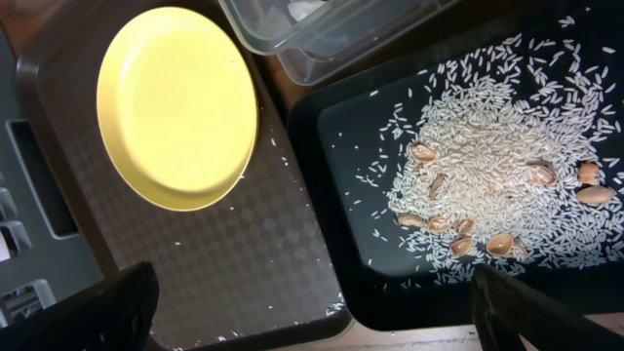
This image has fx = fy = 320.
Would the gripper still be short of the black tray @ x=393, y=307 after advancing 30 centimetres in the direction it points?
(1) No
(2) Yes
(1)
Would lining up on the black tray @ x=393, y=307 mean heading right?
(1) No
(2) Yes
(2)
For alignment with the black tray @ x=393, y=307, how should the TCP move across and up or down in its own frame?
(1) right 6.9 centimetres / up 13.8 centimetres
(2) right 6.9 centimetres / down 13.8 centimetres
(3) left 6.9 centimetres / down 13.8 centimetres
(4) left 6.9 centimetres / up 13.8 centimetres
(2)
